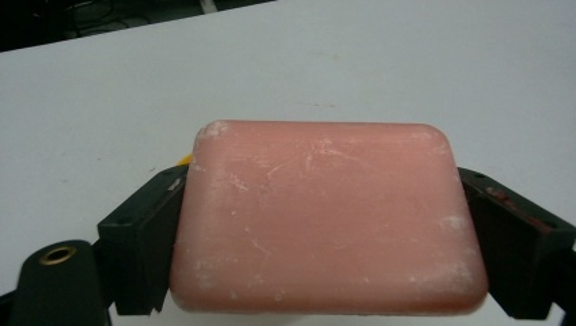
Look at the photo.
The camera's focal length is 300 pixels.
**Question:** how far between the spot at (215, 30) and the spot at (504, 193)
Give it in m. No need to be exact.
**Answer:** 0.32 metres

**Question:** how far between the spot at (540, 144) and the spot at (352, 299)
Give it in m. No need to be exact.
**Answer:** 0.28 metres

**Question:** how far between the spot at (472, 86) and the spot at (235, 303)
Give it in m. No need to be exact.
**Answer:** 0.32 metres

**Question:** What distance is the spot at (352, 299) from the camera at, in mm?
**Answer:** 65 millimetres

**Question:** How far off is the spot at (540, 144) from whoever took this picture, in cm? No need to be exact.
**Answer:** 25 centimetres

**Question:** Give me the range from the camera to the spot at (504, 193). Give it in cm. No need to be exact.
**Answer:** 7 centimetres

